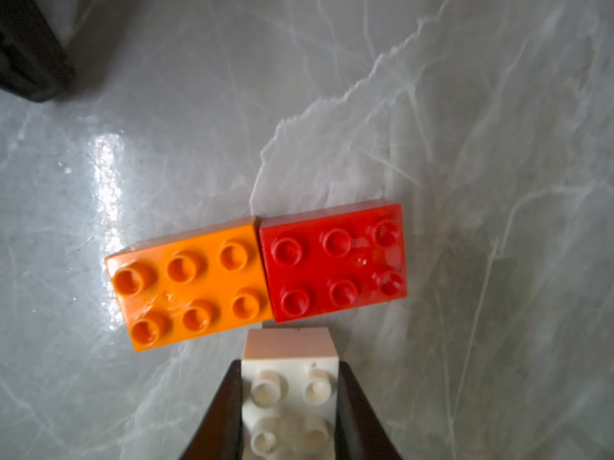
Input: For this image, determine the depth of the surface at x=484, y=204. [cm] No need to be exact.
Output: 11 centimeters
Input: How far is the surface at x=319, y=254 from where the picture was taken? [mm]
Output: 86 millimeters
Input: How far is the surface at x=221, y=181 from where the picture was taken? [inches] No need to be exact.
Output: 4 inches
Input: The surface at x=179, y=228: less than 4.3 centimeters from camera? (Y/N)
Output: N
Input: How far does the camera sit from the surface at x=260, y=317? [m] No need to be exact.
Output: 0.09 meters
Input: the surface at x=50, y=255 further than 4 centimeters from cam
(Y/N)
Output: Y
